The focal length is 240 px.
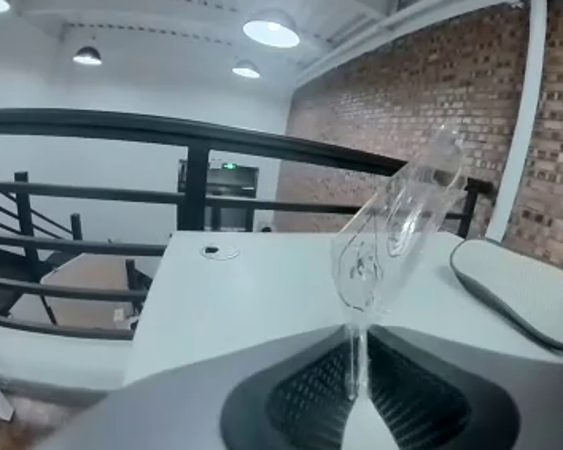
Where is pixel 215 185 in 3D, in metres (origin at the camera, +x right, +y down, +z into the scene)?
(-1.663, -0.968, 6.126)

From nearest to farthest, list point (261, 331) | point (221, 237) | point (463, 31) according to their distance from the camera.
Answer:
point (261, 331), point (221, 237), point (463, 31)

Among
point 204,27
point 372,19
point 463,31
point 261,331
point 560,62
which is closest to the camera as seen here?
point 261,331

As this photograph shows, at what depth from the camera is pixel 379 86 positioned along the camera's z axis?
2273 millimetres

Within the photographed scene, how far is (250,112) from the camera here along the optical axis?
5.495m

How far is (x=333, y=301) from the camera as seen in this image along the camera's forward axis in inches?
12.58

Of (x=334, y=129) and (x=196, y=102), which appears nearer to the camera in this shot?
(x=334, y=129)

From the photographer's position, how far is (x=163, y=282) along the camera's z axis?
327 mm

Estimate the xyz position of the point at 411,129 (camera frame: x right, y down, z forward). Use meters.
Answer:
(1.117, -0.865, 1.807)

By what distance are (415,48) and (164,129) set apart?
235.7 centimetres

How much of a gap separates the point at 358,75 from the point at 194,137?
2927mm

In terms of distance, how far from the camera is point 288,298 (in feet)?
1.056

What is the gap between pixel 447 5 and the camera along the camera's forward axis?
1246 millimetres

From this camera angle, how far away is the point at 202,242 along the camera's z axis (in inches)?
18.07

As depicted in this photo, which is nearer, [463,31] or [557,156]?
[557,156]

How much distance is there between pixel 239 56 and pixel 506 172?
5833 millimetres

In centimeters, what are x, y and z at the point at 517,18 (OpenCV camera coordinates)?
(142.8, -139.9, 72.0)

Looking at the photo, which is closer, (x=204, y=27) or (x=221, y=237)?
(x=221, y=237)

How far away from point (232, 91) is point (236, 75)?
1.225ft

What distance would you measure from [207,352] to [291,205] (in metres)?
0.670

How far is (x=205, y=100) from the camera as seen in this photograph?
5154mm

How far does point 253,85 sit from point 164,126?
216.39 inches

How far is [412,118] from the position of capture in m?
1.784
